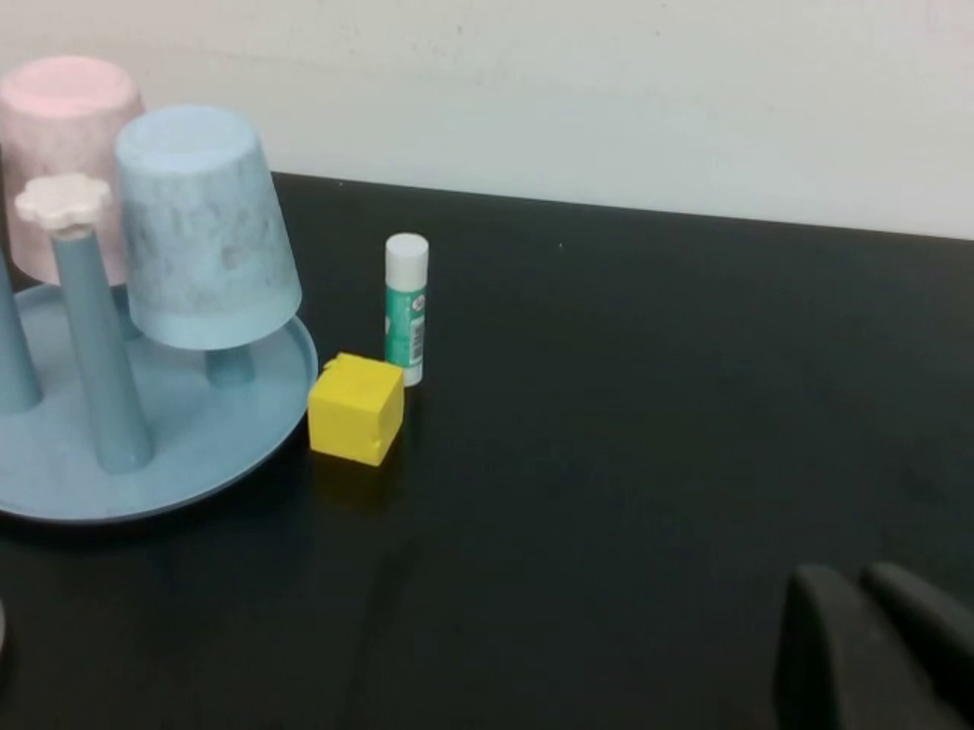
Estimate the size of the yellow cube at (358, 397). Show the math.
Physical size ≈ 4.0 cm
Edge pixels: (343, 456), (368, 359)
Size in pixels = √((368 - 343)² + (456 - 359)²) = 100 px
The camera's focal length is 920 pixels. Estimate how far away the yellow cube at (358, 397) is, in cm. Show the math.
Distance from the camera = focal length × physical size / size in pixels = 920 × 4.0 / 100 = 36.8 cm
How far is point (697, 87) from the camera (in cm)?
48.5
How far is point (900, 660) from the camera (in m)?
0.090
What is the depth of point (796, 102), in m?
0.487
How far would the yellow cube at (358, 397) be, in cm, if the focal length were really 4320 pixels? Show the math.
Distance from the camera = focal length × physical size / size in pixels = 4320 × 4.0 / 100 = 172.8 cm
